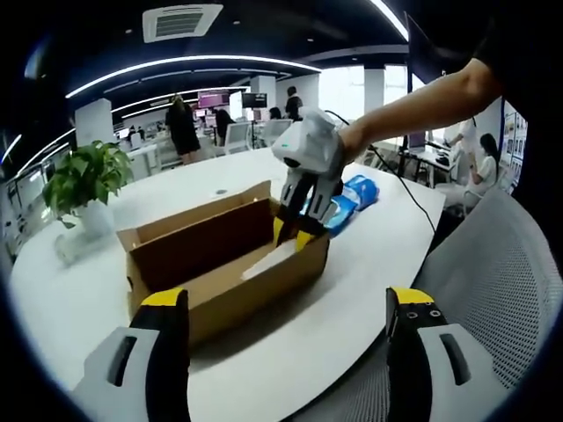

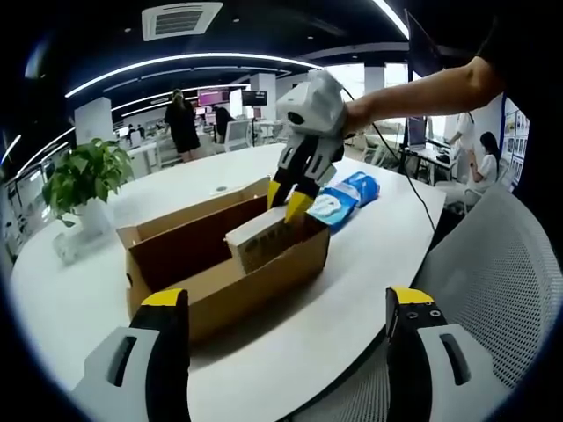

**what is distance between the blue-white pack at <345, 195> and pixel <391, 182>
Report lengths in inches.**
12.5

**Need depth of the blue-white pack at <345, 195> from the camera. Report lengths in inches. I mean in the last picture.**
18.9

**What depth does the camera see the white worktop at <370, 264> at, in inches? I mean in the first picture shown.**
12.3

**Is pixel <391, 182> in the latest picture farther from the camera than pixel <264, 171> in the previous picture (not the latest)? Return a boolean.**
false

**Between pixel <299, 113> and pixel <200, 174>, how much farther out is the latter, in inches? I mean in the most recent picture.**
22.8

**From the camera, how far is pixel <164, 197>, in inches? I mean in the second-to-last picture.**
23.6

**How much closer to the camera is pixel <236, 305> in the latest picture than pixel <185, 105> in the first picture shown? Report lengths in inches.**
75.0

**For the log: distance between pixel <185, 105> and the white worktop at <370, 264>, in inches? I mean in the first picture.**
115.4

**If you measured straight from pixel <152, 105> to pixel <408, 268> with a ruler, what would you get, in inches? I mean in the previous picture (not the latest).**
290.5

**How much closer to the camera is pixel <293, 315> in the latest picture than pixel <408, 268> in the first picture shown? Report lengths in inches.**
2.4

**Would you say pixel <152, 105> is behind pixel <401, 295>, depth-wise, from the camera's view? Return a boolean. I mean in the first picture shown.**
true

